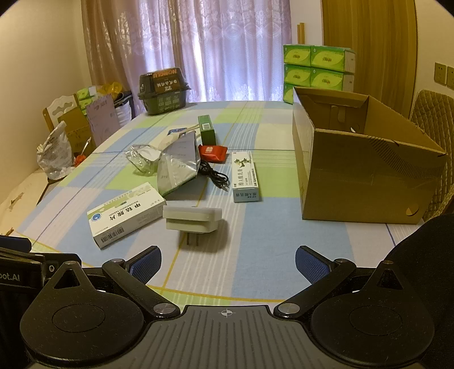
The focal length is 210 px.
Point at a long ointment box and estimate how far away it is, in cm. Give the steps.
Position in the image: (245, 176)
Endpoints: (232, 177), (256, 176)
Size in the image = √((256 - 232)² + (177 - 176)²) = 24 px
Actual size ≈ 3.9 cm
Distance from the camera = focal length × actual size / size in the image = 210 × 3.9 / 24 = 34.1 cm
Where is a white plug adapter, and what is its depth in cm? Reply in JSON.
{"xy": [192, 217], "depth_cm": 23.3}
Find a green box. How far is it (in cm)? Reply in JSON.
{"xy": [206, 129], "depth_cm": 44.6}
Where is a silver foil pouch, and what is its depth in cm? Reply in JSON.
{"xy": [177, 163], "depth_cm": 34.9}
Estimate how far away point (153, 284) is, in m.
0.22
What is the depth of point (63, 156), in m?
1.00
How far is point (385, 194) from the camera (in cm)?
22.8
